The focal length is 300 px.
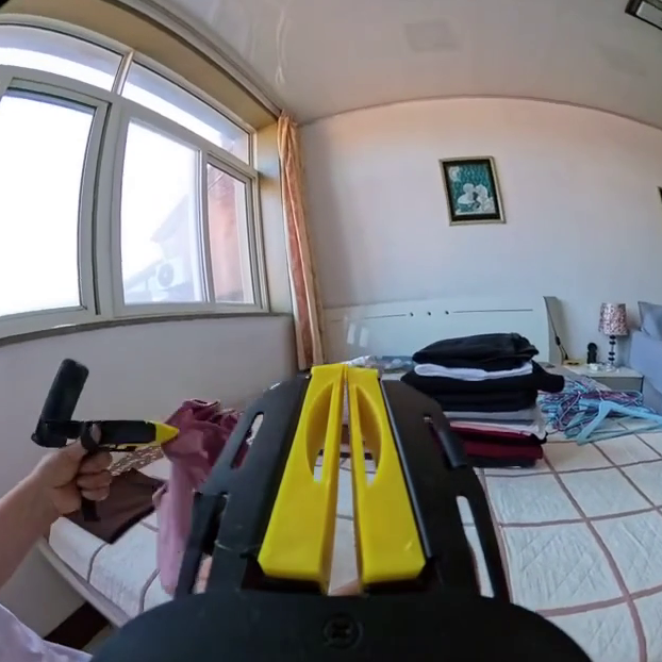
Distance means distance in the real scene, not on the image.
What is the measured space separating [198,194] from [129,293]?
2.895 ft

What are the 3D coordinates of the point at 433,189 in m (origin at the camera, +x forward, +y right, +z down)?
(2.359, 0.825, -1.216)

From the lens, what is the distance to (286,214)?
239.8 cm

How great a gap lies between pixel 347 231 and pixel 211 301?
4.283 ft

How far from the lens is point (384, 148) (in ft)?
8.128

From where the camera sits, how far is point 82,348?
0.949m

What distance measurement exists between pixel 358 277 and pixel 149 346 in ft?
5.746

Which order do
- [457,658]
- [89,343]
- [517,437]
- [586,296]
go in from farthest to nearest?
[586,296] → [89,343] → [517,437] → [457,658]

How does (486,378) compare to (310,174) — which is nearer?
(486,378)

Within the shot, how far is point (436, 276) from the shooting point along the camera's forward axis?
92.45 inches

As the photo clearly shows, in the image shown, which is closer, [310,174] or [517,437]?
[517,437]

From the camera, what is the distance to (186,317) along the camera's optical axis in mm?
1471

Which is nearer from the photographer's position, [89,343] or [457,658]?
[457,658]

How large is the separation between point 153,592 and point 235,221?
99.24 inches

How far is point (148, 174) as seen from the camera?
1.514 metres

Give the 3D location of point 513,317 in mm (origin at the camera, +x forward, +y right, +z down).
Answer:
(2110, 1406, -168)

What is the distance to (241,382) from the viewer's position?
5.773ft

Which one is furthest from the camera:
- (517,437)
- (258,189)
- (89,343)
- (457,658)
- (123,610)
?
(258,189)

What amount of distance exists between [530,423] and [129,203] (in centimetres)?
197.4

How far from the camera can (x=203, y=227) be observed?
6.273 feet

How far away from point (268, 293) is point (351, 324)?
74.1cm

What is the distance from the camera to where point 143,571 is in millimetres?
357

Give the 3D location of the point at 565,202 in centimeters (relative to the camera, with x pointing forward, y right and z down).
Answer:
(197.2, 187.4, -119.4)
